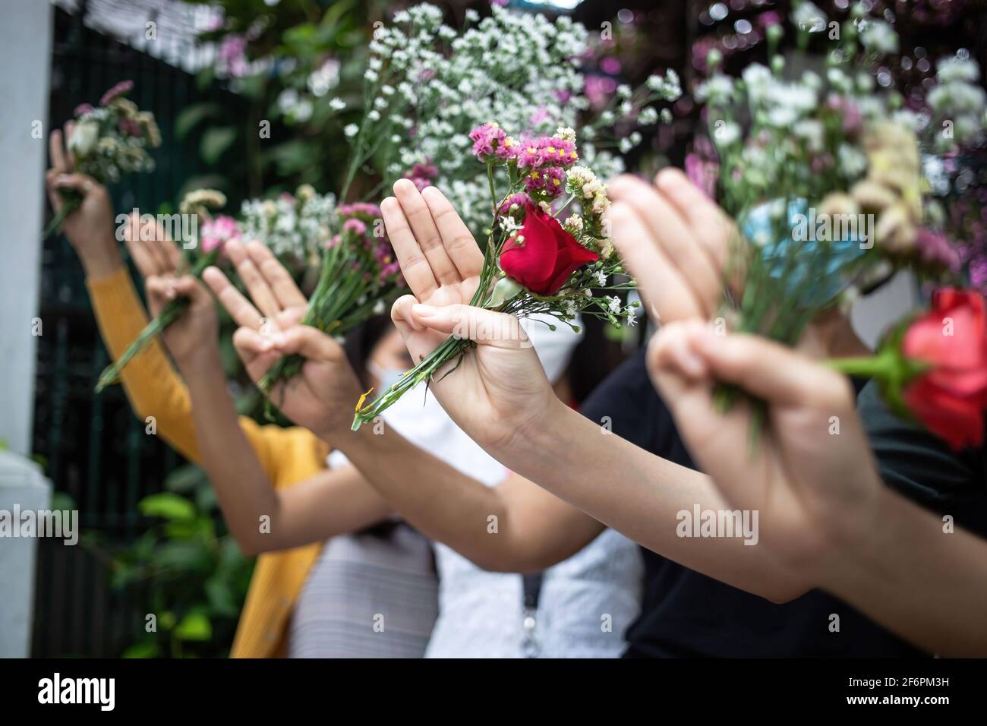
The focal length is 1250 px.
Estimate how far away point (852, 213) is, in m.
0.637
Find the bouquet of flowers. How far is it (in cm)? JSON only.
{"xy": [534, 247], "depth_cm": 77.4}
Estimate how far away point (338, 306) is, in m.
1.030
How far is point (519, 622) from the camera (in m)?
1.236
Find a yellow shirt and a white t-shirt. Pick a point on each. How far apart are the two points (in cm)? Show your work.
Yellow shirt: pixel (178, 433), depth ~ 135.1 cm
White t-shirt: pixel (496, 597), depth ~ 125.5 cm
Gap in the image plane ~ 37.9 cm
Depth gap = 135.1 - 125.5 = 9.6 cm
Straight-line distance = sqrt(gap in the image plane**2 + depth gap**2) = sqrt(37.9**2 + 9.6**2) = 39.1 cm
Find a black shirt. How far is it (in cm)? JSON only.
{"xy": [703, 597], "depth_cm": 108.8}
